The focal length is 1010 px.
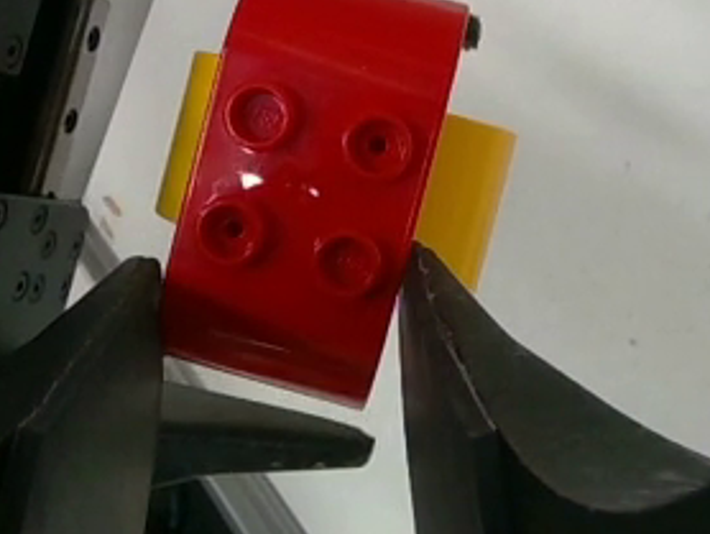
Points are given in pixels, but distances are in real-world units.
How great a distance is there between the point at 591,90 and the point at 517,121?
4.3 centimetres

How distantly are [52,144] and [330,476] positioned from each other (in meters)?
0.381

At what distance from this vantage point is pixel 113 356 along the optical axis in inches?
4.27

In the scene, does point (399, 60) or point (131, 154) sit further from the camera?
point (131, 154)

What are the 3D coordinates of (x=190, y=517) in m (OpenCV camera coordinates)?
(-0.104, 0.156, 0.657)

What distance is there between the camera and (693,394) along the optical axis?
1.342 ft

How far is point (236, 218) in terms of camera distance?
0.448 feet

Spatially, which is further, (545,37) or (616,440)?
(545,37)

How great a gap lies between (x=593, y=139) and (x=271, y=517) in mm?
303

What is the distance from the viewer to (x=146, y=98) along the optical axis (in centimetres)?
73.0

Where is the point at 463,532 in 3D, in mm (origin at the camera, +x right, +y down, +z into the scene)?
(8, 20, 78)

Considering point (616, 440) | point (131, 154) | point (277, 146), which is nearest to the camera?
point (616, 440)

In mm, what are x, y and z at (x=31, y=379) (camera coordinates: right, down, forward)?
(-31, 11, 98)

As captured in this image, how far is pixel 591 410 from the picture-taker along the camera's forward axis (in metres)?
0.091

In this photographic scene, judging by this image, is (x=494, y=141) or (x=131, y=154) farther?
(x=131, y=154)

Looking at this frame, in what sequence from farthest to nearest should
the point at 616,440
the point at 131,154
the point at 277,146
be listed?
the point at 131,154 > the point at 277,146 > the point at 616,440

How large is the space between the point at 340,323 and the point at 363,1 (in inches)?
1.76

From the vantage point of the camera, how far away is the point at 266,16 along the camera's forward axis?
13.6 cm

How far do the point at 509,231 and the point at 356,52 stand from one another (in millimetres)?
352

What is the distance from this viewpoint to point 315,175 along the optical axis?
0.135 meters

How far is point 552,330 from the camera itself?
18.11 inches

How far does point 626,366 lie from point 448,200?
29.5 centimetres

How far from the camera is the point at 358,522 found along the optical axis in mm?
554
